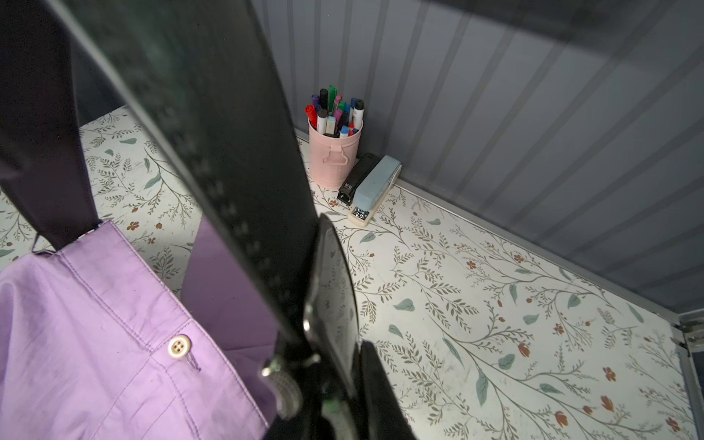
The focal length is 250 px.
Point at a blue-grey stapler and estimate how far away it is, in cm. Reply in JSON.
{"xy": [372, 190], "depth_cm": 40.8}
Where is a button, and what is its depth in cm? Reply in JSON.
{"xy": [179, 344], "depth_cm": 19.3}
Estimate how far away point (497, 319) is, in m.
0.374
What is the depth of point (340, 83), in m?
0.467
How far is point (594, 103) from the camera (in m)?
0.308
